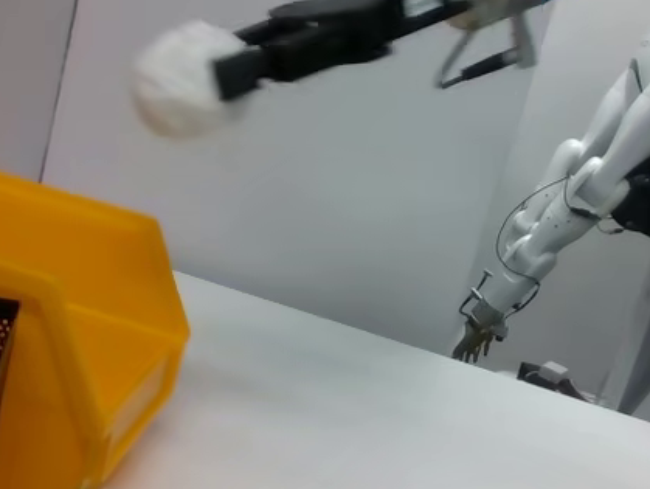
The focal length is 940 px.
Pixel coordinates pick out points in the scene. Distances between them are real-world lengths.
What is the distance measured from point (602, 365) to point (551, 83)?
2.586ft

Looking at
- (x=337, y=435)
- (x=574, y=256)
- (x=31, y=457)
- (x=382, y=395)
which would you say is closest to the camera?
(x=31, y=457)

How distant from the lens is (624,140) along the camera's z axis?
1.877 m

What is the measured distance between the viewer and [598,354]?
103.50 inches

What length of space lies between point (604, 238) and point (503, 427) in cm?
198.7

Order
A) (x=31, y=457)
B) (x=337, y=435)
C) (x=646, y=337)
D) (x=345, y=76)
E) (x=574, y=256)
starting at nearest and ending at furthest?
(x=31, y=457)
(x=337, y=435)
(x=345, y=76)
(x=646, y=337)
(x=574, y=256)

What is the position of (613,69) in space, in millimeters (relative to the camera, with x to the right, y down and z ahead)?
(742, -453, 2453)

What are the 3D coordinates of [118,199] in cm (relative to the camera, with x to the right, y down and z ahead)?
(-18.9, -4.1, 86.3)

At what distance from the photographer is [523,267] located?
1.988 m

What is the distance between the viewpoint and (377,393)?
2.253 feet

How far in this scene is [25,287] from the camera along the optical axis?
0.389 metres

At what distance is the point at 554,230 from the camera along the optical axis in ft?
6.390

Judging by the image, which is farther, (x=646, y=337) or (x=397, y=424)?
(x=646, y=337)

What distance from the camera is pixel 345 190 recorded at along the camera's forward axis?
0.839m

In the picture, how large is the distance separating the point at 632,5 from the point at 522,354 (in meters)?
0.972

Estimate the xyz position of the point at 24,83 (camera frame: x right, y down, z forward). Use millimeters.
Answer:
(-251, -135, 785)

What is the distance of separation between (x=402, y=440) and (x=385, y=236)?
260mm

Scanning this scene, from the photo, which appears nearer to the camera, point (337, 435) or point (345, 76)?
point (337, 435)

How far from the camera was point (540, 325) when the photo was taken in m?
2.634

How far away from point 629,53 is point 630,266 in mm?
563

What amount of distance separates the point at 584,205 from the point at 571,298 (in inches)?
29.57

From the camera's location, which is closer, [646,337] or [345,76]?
[345,76]

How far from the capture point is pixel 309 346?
29.16 inches
